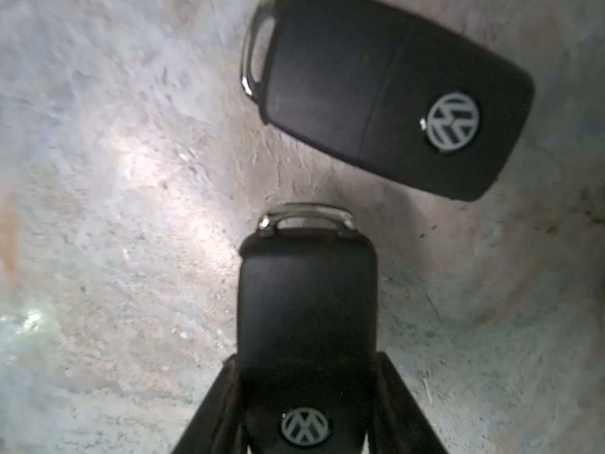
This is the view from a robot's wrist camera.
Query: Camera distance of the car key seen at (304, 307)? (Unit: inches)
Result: around 2.9 in
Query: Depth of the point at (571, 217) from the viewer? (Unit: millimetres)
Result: around 98 mm
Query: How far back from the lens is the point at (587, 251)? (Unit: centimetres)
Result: around 10.0 cm
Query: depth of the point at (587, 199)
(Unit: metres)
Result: around 0.096 m
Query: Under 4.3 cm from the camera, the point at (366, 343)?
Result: no
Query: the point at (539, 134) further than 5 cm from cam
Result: yes
